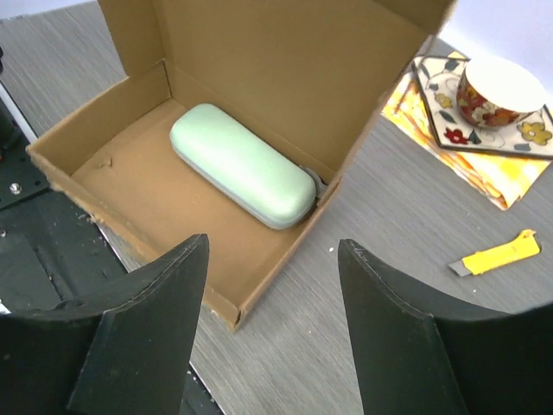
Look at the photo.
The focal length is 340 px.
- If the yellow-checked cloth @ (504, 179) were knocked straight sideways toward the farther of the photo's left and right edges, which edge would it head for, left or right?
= left
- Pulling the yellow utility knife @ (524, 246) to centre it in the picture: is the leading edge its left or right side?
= left
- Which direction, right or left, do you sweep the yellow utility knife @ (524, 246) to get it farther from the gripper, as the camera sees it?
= right
